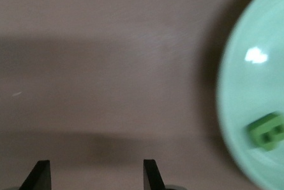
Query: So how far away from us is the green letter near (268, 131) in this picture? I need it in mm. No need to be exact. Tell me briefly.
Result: About 200 millimetres.
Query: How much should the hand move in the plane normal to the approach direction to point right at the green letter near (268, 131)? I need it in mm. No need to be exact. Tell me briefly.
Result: Slide 138 millimetres right and 14 millimetres up.
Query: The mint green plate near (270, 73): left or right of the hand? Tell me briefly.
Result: Should be right.
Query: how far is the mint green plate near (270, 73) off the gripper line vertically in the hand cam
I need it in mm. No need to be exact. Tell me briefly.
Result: Move 61 millimetres up.
